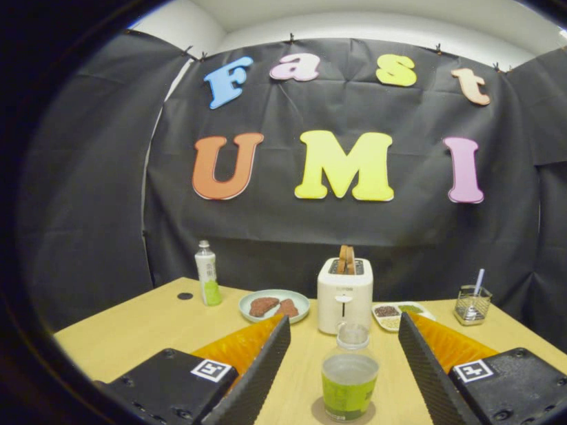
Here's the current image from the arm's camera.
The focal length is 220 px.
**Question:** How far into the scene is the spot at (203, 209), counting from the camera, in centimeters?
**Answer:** 83.0 cm

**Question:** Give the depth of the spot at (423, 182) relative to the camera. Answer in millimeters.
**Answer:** 650 mm

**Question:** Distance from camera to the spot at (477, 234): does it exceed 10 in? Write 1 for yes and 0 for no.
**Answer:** 1

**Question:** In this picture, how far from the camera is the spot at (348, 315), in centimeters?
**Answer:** 42.0 cm

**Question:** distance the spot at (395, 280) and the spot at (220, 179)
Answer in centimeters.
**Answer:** 76.8 cm

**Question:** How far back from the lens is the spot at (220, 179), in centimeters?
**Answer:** 83.4 cm

